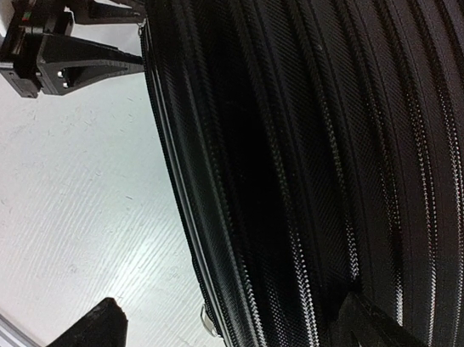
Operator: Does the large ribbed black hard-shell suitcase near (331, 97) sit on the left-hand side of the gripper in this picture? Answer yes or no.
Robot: No
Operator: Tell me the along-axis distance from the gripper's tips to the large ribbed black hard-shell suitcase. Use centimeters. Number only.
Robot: 2.6
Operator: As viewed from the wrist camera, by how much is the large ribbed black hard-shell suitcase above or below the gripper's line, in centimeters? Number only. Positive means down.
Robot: -6.9
